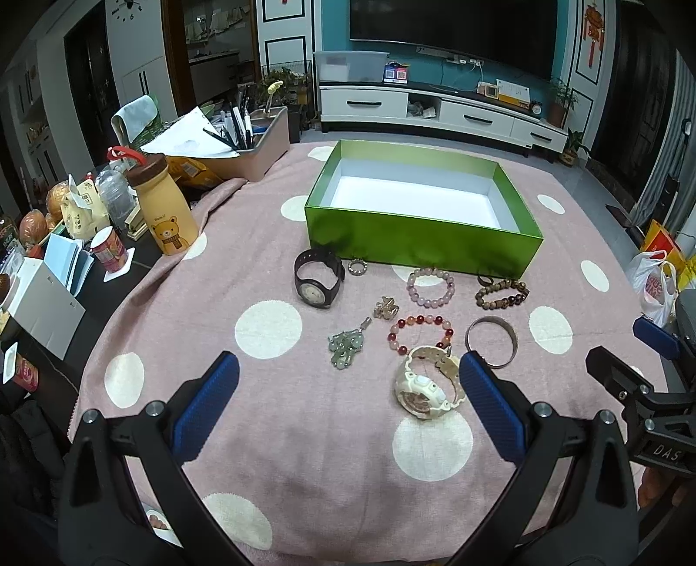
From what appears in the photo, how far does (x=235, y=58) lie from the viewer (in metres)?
2.510

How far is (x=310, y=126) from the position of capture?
179.6 cm

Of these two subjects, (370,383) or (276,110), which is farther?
(276,110)

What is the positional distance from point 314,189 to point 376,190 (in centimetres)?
15.8

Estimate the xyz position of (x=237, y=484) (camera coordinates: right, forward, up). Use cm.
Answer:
(-9.2, 15.8, -17.4)

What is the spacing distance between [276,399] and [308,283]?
0.115m

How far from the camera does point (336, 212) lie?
27.1cm

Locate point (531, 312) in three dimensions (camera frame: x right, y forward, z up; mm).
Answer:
(223, 268, -45)

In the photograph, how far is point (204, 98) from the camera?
89.48 inches

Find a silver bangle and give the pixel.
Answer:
(492, 342)

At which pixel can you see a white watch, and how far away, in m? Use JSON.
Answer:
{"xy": [426, 383], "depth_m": 0.184}

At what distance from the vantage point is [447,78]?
5.153 feet

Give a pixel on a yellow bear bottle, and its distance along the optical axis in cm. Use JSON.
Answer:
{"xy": [163, 209], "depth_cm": 28.5}

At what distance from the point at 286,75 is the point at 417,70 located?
983 mm

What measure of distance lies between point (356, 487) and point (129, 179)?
0.412 m

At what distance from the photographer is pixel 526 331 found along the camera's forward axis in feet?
0.829

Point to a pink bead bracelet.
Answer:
(431, 288)

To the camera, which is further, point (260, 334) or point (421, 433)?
point (260, 334)

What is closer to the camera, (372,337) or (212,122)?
(372,337)

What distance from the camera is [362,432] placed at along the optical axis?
0.641ft

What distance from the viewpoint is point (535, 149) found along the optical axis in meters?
1.757

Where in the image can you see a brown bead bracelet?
[501, 294]

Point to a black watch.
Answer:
[316, 281]
